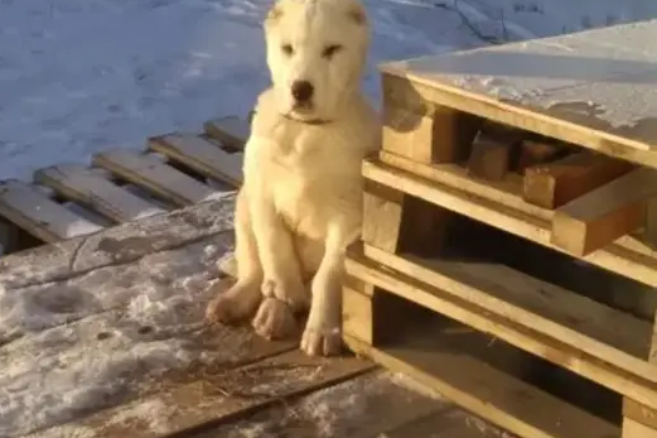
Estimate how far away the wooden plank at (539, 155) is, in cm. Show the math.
Endpoints: (514, 169), (564, 148)
True size ~ 10.1 cm
Size in pixels = sqrt((564 - 514)**2 + (169 - 148)**2) = 54 px
Focal length ~ 1220 px
Depth = focal length * true size / size in pixels = 1220 * 10.1 / 54 = 228.2 cm
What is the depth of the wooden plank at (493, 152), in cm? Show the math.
Endpoints: (495, 136), (485, 178)
True size ~ 8.1 cm
Size in pixels = sqrt((495 - 485)**2 + (178 - 136)**2) = 43 px
Depth = focal length * true size / size in pixels = 1220 * 8.1 / 43 = 229.8 cm
